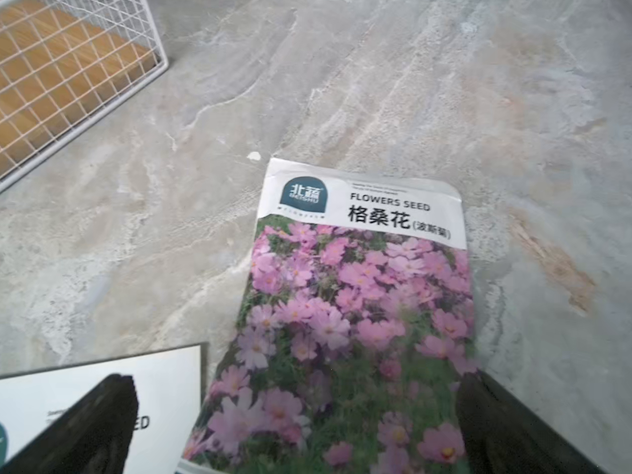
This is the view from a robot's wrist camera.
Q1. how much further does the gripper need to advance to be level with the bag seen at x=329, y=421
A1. 1.9 cm

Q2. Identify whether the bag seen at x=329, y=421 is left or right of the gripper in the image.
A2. right

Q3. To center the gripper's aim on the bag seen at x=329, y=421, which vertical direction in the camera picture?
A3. down

